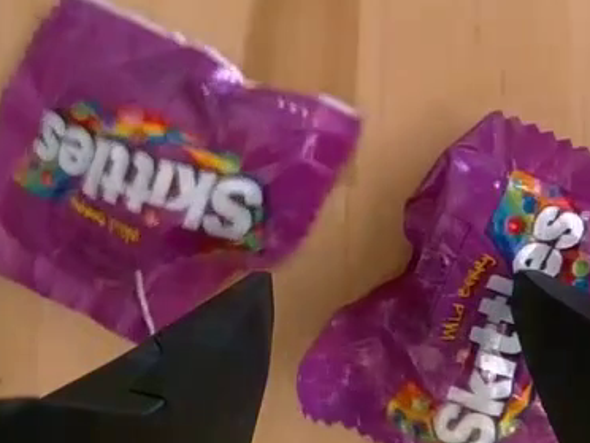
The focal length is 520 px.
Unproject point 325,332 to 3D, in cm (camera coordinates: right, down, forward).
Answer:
(0.8, 2.6, 12.2)

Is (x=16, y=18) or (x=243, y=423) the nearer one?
(x=243, y=423)

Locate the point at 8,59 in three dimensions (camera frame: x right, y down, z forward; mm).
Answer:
(-74, -42, 141)

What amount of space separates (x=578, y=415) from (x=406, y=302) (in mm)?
42

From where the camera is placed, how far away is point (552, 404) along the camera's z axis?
0.284 feet

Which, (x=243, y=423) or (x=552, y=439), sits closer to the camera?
(x=243, y=423)

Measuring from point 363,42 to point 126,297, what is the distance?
8.3cm

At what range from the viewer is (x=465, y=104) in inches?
4.60

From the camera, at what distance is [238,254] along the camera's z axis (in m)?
0.12

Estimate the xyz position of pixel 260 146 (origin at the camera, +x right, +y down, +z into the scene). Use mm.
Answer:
(-8, -17, 120)

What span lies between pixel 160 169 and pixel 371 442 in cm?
8.1

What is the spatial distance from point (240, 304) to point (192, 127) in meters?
0.05

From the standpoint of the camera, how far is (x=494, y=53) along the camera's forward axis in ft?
0.38

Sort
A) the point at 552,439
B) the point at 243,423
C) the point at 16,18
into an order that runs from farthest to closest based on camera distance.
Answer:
the point at 16,18, the point at 552,439, the point at 243,423

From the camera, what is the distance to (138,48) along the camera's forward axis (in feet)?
0.42

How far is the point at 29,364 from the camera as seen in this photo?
0.461 feet

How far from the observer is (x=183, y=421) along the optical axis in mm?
65

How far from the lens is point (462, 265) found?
0.348 feet

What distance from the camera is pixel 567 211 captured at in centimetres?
10.3

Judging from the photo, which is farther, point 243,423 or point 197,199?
point 197,199

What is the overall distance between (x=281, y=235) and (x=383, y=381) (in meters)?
0.04

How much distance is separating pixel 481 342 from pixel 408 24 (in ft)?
0.25

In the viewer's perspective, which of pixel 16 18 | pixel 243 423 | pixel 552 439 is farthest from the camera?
pixel 16 18
